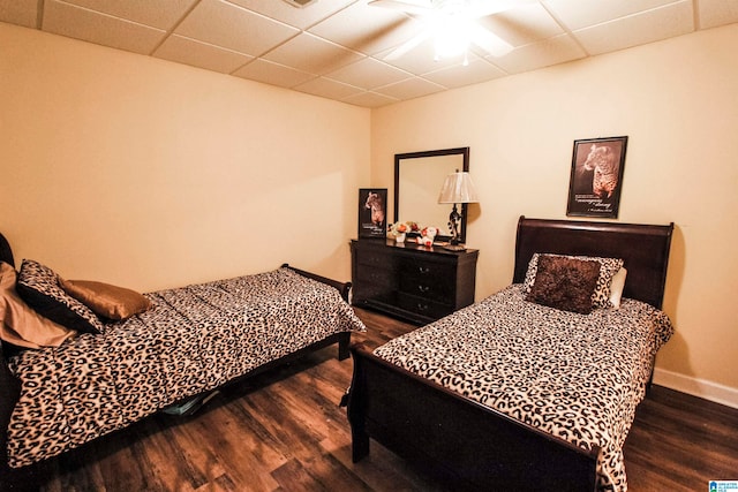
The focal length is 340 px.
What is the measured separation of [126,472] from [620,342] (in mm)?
2729

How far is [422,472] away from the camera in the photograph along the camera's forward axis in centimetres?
157

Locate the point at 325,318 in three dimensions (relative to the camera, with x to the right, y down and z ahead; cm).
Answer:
(-35, 58, 273)

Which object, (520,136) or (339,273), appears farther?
(339,273)

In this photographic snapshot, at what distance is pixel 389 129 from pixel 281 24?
7.10ft

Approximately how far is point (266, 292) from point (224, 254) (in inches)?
29.3

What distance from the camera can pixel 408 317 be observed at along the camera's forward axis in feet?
11.9

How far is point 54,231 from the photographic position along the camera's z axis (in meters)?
2.37

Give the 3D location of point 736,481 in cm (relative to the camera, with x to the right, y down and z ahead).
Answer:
(184, 118, 171)

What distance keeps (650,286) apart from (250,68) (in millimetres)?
3585

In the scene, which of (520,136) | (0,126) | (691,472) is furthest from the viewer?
(520,136)

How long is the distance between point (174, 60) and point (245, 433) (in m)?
2.82

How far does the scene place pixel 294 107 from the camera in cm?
359

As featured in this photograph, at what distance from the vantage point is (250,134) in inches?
129

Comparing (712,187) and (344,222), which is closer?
(712,187)

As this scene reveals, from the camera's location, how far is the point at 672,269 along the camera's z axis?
8.04ft

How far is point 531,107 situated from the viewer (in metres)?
2.98

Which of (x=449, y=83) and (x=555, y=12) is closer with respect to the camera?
(x=555, y=12)

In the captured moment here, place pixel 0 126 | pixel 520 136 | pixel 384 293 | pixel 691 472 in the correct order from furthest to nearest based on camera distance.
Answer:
pixel 384 293, pixel 520 136, pixel 0 126, pixel 691 472

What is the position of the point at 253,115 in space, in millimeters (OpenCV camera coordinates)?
(-1118, -1257, 3285)

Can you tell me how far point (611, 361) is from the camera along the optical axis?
1.68m

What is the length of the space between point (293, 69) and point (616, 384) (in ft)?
10.2

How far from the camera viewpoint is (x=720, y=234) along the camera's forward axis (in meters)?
2.27
